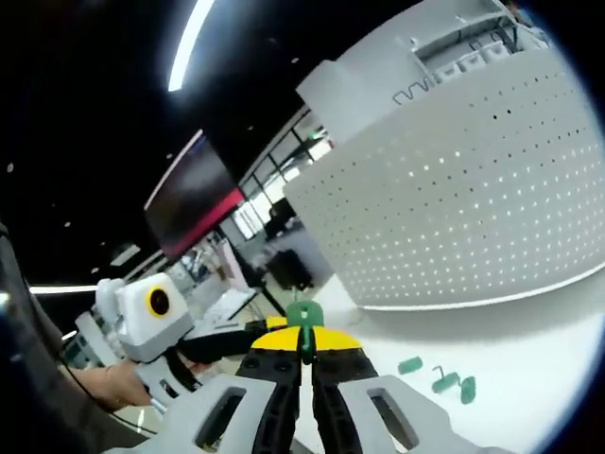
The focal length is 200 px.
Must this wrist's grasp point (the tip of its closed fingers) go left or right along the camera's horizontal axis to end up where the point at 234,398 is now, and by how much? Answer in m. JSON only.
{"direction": "left", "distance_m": 0.036}

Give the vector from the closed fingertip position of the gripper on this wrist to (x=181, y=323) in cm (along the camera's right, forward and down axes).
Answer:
(-12.6, 1.8, 2.7)

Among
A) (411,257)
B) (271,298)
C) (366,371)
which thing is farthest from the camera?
(271,298)

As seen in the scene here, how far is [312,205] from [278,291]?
2943 mm

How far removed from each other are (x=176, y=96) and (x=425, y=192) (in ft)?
8.431

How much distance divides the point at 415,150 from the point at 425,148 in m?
0.016

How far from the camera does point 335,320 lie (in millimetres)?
523

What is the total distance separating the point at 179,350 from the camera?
0.431ft

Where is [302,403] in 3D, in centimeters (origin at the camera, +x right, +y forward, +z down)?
(-0.7, 30.2, 34.8)

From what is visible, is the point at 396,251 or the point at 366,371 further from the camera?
the point at 396,251

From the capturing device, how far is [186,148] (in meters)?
0.635

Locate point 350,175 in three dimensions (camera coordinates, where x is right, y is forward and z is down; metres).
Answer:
(0.073, 0.318, -0.097)

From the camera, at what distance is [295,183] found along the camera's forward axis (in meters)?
0.406

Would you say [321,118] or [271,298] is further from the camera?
[321,118]

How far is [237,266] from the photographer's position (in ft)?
2.603

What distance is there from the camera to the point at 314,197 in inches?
15.53

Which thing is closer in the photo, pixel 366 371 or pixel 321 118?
pixel 366 371

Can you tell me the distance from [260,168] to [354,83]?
3409 millimetres

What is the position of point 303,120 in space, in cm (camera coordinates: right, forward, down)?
(-4.8, 356.3, -226.7)

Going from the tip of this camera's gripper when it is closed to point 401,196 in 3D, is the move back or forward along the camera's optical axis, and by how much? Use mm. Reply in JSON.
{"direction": "forward", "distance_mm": 152}

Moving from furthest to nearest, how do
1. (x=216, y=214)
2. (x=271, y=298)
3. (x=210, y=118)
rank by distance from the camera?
(x=210, y=118) > (x=271, y=298) > (x=216, y=214)

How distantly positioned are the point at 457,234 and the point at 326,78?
299.7cm

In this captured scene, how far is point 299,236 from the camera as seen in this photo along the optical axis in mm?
2712

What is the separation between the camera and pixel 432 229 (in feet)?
0.889

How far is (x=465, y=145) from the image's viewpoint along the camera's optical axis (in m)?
0.176

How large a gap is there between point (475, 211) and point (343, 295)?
48.5cm

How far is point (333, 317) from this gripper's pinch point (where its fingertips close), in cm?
46.1
